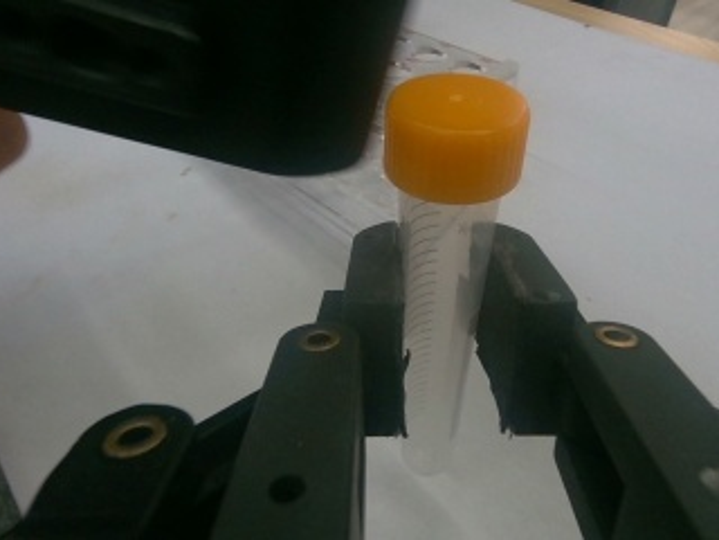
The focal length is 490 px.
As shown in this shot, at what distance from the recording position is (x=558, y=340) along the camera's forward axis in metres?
0.074

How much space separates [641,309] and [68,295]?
0.853 ft

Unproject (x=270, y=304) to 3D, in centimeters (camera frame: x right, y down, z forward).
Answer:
(-3.9, 1.6, 22.4)

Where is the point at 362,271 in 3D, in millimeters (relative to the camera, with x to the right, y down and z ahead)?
(1, 0, 83)

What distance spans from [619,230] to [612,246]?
0.043ft

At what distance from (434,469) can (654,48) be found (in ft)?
1.300

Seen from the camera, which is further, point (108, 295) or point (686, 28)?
point (686, 28)

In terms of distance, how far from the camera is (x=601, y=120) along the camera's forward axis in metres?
0.310

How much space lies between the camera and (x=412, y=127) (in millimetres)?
62

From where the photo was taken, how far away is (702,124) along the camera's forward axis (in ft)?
0.982

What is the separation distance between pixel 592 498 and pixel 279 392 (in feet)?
0.152

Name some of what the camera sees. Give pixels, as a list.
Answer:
- clear graduated tube (446, 304)

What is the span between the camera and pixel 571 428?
7.3cm

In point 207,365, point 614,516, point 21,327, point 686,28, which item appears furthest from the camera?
point 686,28

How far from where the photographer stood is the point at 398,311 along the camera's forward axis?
7.5 cm

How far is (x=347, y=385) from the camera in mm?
63

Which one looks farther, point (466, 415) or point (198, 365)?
point (198, 365)

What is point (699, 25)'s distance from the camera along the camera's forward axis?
81.54 inches
